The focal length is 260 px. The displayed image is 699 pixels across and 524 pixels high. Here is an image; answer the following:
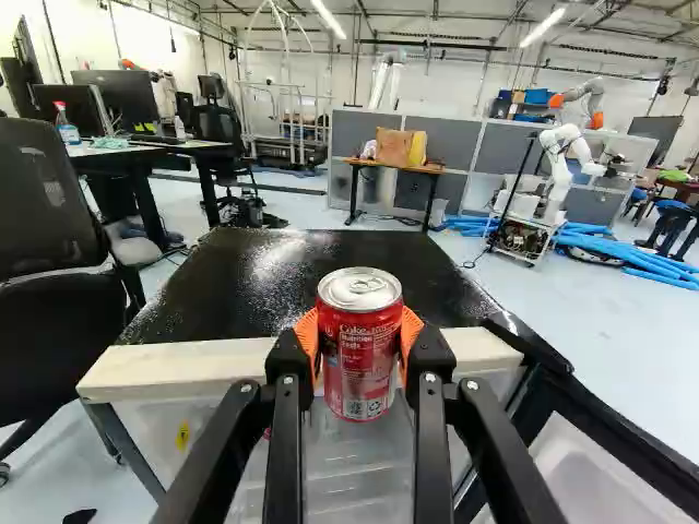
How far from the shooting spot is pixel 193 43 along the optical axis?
638.1cm

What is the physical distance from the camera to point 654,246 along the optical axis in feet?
9.488

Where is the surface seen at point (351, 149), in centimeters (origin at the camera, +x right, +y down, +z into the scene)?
(-10.1, -149.8, 316.4)

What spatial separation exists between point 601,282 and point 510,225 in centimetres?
94.0

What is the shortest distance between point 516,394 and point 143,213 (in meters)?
2.316

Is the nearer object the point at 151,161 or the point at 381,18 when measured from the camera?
the point at 151,161

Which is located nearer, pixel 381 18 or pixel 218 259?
pixel 218 259

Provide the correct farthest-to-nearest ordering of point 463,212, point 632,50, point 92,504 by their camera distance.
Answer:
point 632,50 → point 463,212 → point 92,504

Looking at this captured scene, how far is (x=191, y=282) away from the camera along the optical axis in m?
0.363

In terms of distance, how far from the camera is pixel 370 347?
16.0 centimetres

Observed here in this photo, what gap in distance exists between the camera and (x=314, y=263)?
17.47 inches

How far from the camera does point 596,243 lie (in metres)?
2.661

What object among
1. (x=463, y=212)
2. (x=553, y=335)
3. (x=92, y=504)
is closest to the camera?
(x=92, y=504)

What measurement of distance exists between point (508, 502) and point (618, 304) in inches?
110.59

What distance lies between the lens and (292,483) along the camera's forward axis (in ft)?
0.278

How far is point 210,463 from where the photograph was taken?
0.091m

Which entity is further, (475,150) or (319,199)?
(319,199)

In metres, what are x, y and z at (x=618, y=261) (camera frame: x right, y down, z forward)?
(2.646, -0.114, 2.617)

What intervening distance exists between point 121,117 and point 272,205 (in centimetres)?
191.0

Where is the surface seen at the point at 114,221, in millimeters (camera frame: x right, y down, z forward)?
(-2481, -522, 2606)

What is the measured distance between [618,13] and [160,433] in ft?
32.187

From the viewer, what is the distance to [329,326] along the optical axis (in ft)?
0.523

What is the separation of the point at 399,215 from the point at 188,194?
9.672 ft
